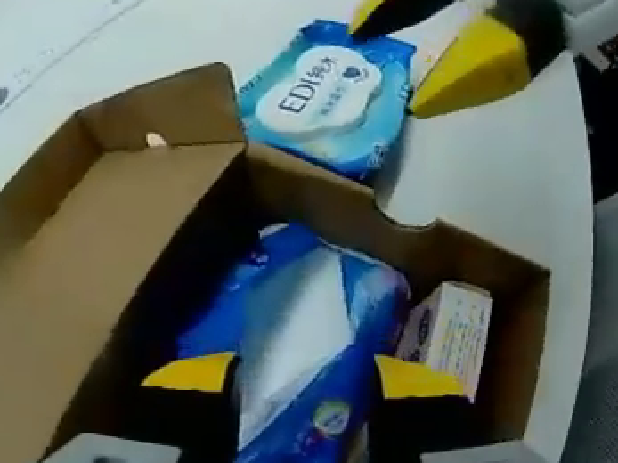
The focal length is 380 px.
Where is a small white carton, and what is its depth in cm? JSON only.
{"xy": [446, 335], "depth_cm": 14.7}
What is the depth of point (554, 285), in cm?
23.0
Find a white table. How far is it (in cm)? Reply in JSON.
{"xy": [75, 24], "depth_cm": 38.7}
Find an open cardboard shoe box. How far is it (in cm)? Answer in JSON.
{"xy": [40, 308], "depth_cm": 14.2}
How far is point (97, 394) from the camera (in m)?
0.11
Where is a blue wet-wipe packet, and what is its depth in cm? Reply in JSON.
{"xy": [328, 91], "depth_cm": 26.2}
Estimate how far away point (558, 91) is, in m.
0.38
